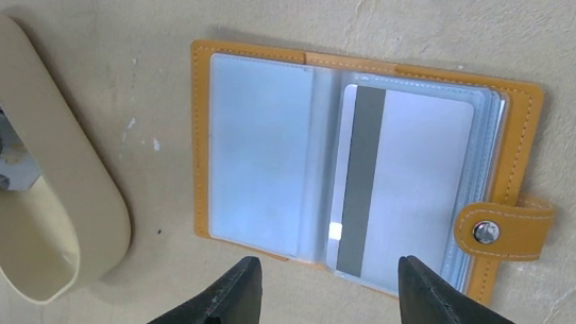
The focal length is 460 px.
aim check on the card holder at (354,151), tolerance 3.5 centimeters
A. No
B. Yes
B
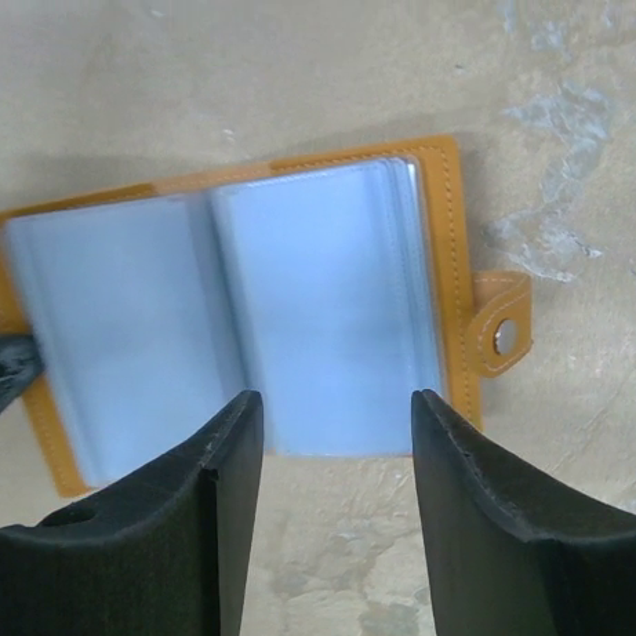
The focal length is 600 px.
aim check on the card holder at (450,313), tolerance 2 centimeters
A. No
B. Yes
A
